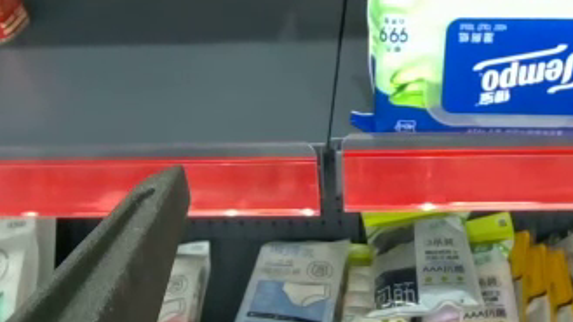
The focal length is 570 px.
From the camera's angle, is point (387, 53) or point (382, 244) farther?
point (382, 244)

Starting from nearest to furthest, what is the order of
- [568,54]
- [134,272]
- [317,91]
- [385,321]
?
1. [134,272]
2. [568,54]
3. [317,91]
4. [385,321]

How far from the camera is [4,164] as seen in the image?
1.305 feet

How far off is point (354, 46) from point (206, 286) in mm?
443

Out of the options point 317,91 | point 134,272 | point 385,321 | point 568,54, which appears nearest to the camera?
point 134,272

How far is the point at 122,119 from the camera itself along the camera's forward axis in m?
0.413

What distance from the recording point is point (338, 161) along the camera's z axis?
13.75 inches

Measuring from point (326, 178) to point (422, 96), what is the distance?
3.19 inches

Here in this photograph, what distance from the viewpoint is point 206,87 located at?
1.417 feet

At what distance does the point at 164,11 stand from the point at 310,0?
0.426ft

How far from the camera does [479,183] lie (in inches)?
13.04

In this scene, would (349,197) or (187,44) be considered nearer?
(349,197)

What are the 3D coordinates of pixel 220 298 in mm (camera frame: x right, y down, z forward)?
(-86, 182, 769)

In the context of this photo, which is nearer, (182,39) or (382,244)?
(182,39)

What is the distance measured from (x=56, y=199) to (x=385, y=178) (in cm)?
21.6

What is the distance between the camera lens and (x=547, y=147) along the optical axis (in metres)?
0.318

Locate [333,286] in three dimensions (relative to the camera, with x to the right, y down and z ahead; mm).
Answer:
(59, 156, 712)

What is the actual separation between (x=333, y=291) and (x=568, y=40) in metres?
0.483

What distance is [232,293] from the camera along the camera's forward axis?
0.774 metres

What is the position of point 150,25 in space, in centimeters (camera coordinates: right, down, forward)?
(-11.3, -11.5, 52.2)

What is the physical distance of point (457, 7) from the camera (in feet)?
0.946

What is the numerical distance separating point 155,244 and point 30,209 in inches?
12.87

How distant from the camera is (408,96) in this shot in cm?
32.2
